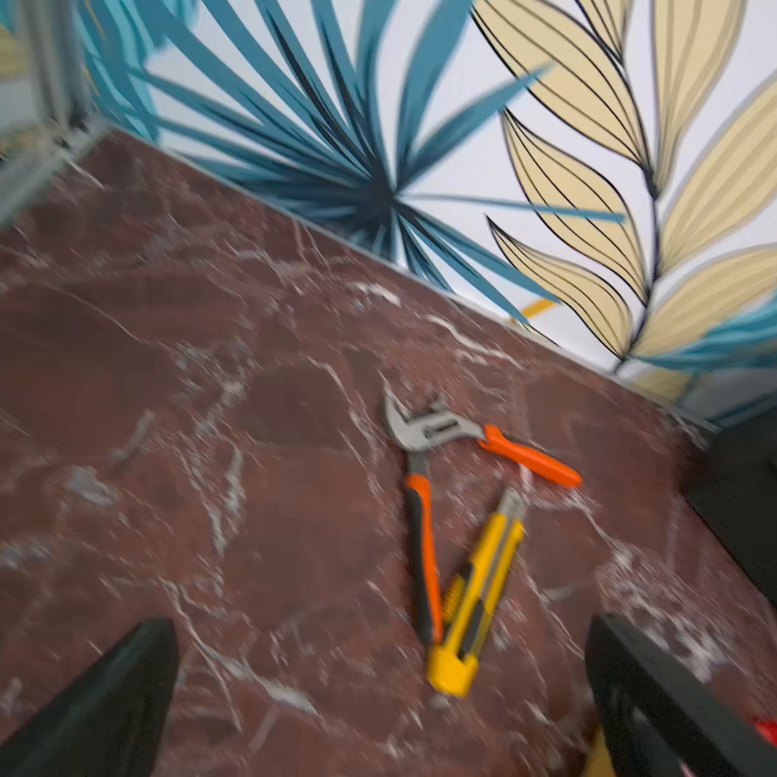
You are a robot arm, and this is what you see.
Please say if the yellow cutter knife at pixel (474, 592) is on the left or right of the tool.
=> right
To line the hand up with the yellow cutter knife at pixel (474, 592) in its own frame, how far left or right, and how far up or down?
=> 6.9cm to the right and 18.0cm down
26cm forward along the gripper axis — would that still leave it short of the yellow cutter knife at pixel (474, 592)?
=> No
